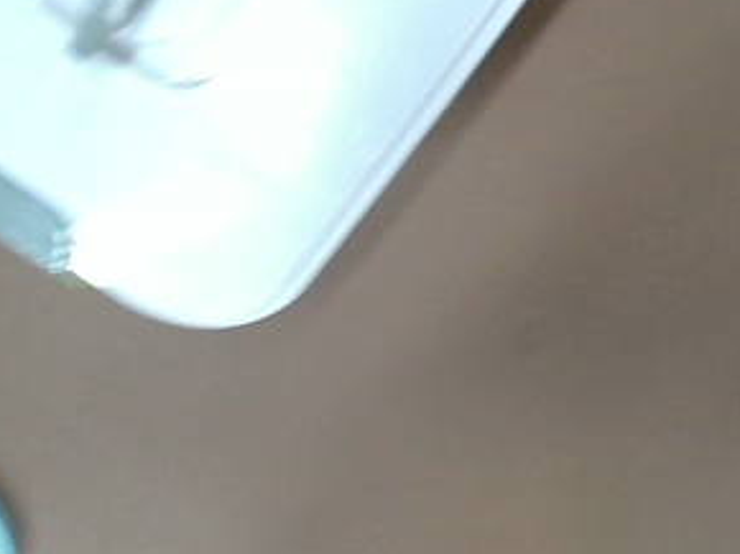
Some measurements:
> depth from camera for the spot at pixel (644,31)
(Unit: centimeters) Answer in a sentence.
Measured from the camera, the spot at pixel (644,31) is 50.2 centimeters away.
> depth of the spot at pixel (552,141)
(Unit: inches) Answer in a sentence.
The camera sees the spot at pixel (552,141) at a depth of 21.3 inches.
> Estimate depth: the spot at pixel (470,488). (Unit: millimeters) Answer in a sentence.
Looking through the camera, the spot at pixel (470,488) is about 677 millimeters away.
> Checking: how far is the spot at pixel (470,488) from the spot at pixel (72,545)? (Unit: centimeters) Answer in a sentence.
A string stretched from the spot at pixel (470,488) to the spot at pixel (72,545) would measure 33.6 centimeters.
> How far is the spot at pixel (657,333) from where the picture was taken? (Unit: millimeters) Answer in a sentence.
Looking through the camera, the spot at pixel (657,333) is about 583 millimeters away.
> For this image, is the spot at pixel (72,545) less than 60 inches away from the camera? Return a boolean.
True
